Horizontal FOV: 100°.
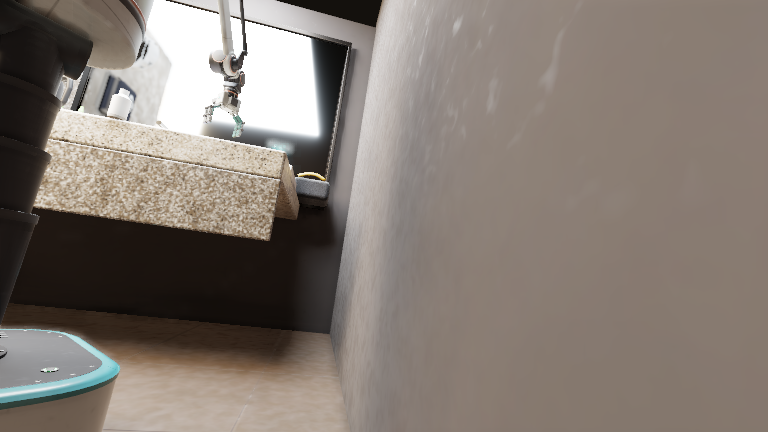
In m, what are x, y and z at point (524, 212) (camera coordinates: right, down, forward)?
(0.117, -0.003, 0.269)

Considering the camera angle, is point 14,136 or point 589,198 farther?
point 14,136

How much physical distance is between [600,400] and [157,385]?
49.41 inches

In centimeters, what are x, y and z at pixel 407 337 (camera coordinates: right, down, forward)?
(3.8, 19.6, 52.1)

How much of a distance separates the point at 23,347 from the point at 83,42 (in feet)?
1.979

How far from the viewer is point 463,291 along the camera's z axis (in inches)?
13.95

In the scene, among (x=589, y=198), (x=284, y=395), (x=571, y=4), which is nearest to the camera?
(x=589, y=198)

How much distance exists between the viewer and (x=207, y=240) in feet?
7.115

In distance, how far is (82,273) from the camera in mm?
1995

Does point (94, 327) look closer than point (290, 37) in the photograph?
Yes

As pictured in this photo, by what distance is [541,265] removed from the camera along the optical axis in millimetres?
238

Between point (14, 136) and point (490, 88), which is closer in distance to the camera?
point (490, 88)

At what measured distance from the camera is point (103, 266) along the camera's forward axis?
202.3 cm

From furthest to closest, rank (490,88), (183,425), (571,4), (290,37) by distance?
(290,37) → (183,425) → (490,88) → (571,4)

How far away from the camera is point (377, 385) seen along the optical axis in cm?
66.4

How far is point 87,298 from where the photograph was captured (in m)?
1.979

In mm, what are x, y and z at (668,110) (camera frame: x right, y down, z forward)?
(144, -54, 164)

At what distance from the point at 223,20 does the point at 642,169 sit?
1491mm

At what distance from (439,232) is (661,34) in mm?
315

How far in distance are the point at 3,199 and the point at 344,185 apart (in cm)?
192.3

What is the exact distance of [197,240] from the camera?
2156 mm

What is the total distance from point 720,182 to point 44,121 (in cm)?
90.8

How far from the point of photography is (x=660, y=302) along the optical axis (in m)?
0.153
